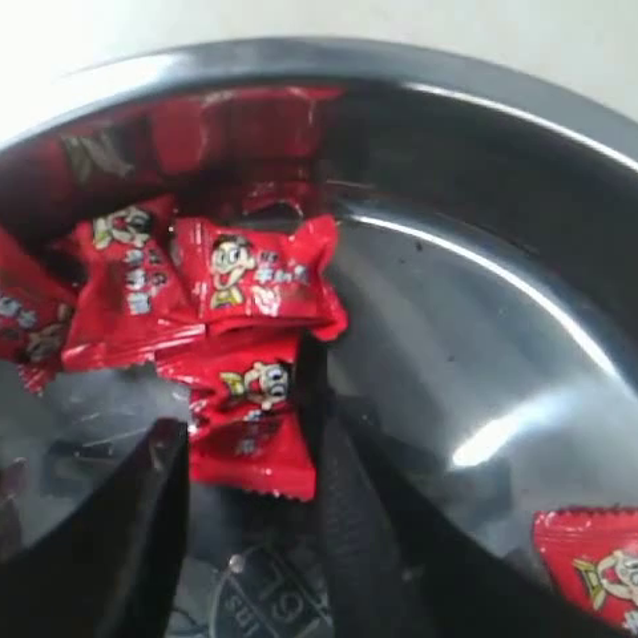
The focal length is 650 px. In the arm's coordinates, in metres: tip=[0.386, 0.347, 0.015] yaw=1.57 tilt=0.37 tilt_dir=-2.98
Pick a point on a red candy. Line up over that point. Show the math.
Red candy: at (250, 278)
Going straight down, the gripper lands at: (262, 445)
Error right in the picture ≈ -0.003 m
Error up in the picture ≈ 0.034 m
Picture right, in the arm's axes = (cos(yaw), sin(yaw)) = (cos(1.57), sin(1.57)) = (0.001, 1.000)
Picture up, in the arm's axes = (-sin(yaw), cos(yaw)) = (-1.000, 0.001)
Move = error right × picture right + error up × picture up = -0.003 × (0.001, 1.000) + 0.034 × (-1.000, 0.001) = (-0.034, -0.003) m
Target = tip + move = (0.386, 0.347) + (-0.034, -0.003) = (0.352, 0.344) m
Length of the move = √((-0.034)² + (-0.003)²) = 0.034 m
Lined up before moving (within 0.02 m)? 0.034 ≥ 0.02, so no
